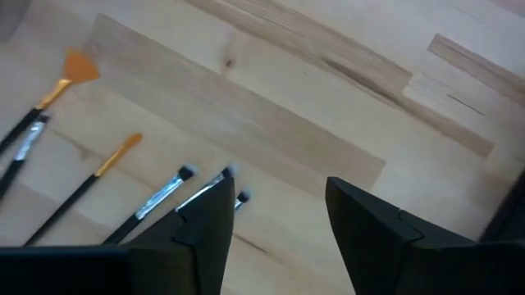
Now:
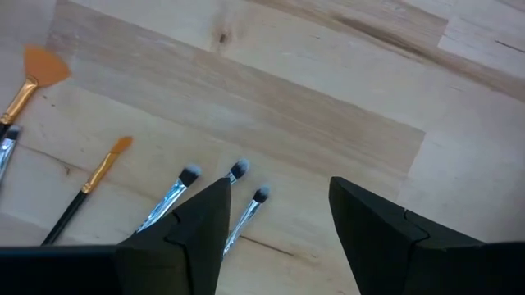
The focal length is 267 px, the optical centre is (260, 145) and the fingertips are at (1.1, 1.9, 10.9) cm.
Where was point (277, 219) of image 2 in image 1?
[256, 219]
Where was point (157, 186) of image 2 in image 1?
[157, 177]
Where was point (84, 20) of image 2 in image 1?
[118, 33]
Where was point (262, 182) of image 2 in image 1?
[246, 185]
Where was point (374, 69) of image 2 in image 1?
[350, 105]
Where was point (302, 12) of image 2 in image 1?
[296, 52]
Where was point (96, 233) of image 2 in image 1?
[101, 211]
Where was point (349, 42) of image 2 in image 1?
[333, 80]
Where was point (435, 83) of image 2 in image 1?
[398, 123]
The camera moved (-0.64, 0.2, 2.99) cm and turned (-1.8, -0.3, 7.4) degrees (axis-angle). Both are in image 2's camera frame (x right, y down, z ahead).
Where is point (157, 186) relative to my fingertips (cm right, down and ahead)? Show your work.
In image 1: (157, 177)
Lens distortion: small
Corrected for the turn = (157, 177) rotated by (1.8, 0.3, -7.4) degrees = (163, 181)
Shift in x = 163 - 157 = 6 px, too small to triangulate
Depth by eye: about 15.8 cm
Right of the camera = (x - centre x) * depth / focal length = (157 - 260) * 15.8 / 267 = -6.1 cm
Down from the camera = (y - centre y) * depth / focal length = (186 - 145) * 15.8 / 267 = 2.4 cm
Offset = (right, down, depth) - fingertips = (-6.1, 2.4, 15.8) - (1.1, 1.9, 10.9) = (-7.2, 0.5, 4.9) cm
Between the fingers? no
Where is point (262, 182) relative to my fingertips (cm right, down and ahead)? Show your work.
In image 1: (246, 185)
Lens distortion: small
Corrected for the turn = (246, 185) rotated by (1.8, 0.3, -7.4) degrees = (252, 178)
Shift in x = 252 - 262 = -10 px
Pixels from centre = 252 - 260 = -8 px
Depth = (focal length * move right - pixels from centre * move ahead) / shift = (267 * (-0.64) - (-8) * 2.99) / (-10) = (-170.88 - (-23.92)) / (-10) = -146.96 / (-10) = 14.7 cm
Right of the camera = (x - centre x) * depth / focal length = (262 - 260) * 14.7 / 267 = 0.1 cm
Down from the camera = (y - centre y) * depth / focal length = (182 - 145) * 14.7 / 267 = 2.0 cm
Offset = (right, down, depth) - fingertips = (0.1, 2.0, 14.7) - (1.1, 1.9, 10.9) = (-1.0, 0.1, 3.8) cm
Between the fingers? no
